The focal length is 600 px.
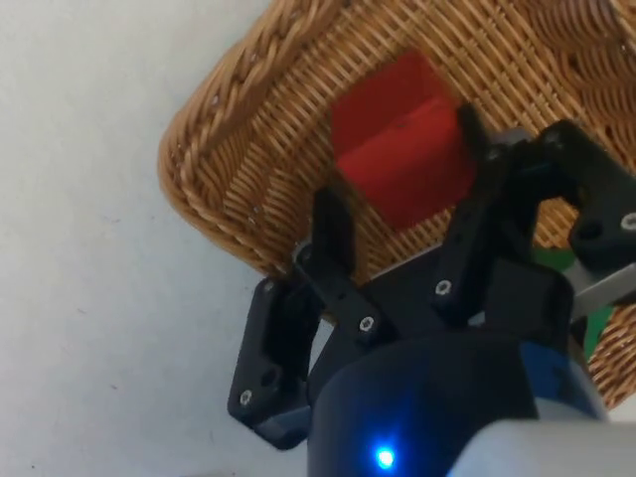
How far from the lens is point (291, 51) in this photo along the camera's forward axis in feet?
0.786

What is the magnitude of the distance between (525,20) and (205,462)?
1.246 ft

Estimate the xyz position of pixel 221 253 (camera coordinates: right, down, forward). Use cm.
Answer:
(-5.8, 0.3, 35.4)

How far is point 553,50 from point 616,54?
38mm

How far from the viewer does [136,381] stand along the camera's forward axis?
41.3 cm

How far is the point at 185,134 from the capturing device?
0.237 m

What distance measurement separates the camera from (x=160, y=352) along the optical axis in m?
0.398

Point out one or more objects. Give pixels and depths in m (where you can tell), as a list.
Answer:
- red block [397, 139]
- wicker basket [224, 149]: 0.272 m

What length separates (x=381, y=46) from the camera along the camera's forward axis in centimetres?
27.6

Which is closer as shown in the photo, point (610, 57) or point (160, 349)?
point (610, 57)

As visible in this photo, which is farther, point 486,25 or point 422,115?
point 486,25

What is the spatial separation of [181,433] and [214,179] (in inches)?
10.04

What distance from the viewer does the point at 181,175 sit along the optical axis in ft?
0.815

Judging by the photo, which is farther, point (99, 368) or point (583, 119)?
point (99, 368)

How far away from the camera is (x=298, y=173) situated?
309 millimetres

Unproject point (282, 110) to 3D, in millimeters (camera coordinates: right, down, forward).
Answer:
(-18, -67, 290)

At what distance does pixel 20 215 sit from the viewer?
0.329m

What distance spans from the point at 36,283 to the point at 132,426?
14.0 centimetres
